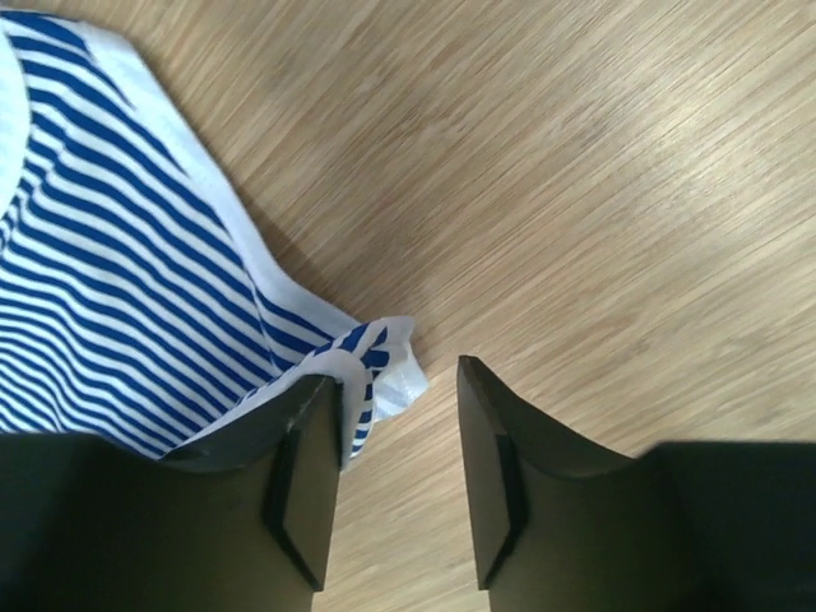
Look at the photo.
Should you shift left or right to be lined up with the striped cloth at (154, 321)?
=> Left.
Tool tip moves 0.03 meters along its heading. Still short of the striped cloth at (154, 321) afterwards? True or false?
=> True.
